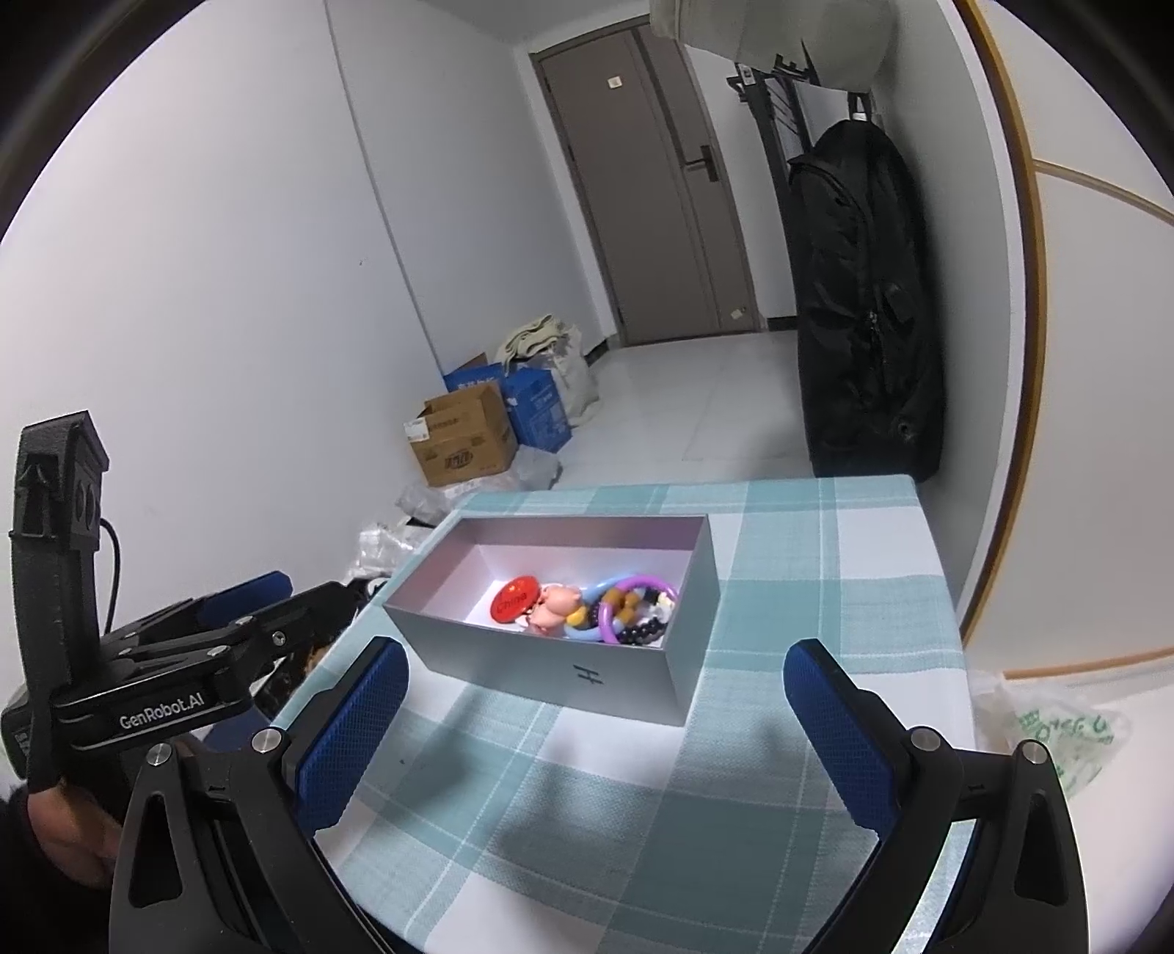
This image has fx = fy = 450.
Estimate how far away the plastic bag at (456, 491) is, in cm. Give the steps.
Actual span ≈ 49.2 cm
Endpoints: (402, 510), (557, 459)
Apparent span = √((557 - 402)² + (510 - 459)²) = 163 px
Depth = focal length · actual span / apparent span = 450 · 49.2 / 163 = 135.8 cm
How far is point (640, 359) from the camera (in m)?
2.263
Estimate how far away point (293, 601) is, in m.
0.132
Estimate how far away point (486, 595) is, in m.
0.339
